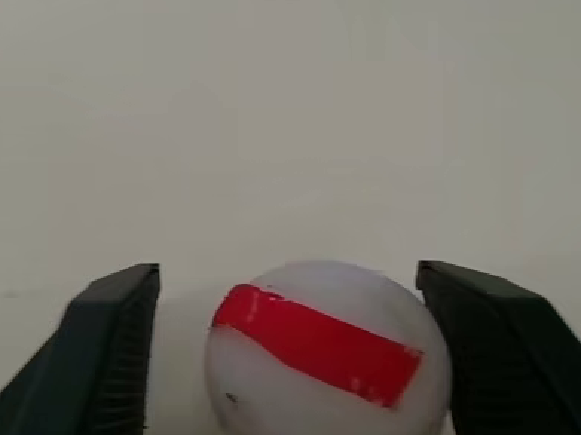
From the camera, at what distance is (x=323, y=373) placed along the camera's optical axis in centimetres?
7.6

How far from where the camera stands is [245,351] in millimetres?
79

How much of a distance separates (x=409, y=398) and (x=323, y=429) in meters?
0.012

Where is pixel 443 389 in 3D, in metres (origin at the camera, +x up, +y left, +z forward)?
(-0.024, -0.021, 0.082)

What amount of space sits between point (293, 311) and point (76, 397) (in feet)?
0.102

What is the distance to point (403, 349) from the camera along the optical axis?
8.0 cm

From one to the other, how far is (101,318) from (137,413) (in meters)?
0.015

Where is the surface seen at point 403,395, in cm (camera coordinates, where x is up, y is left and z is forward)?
(-2.3, -1.5, 7.8)

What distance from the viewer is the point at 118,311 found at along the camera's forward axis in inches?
2.89

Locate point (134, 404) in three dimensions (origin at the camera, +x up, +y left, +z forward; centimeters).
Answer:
(-2.5, 2.1, 7.6)

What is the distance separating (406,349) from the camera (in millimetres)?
80

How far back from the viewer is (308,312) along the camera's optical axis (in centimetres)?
8.0

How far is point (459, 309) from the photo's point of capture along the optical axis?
0.087 meters

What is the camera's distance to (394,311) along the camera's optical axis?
84 mm

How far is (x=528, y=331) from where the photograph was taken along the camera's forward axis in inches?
2.89

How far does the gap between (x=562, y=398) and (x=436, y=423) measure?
20 mm
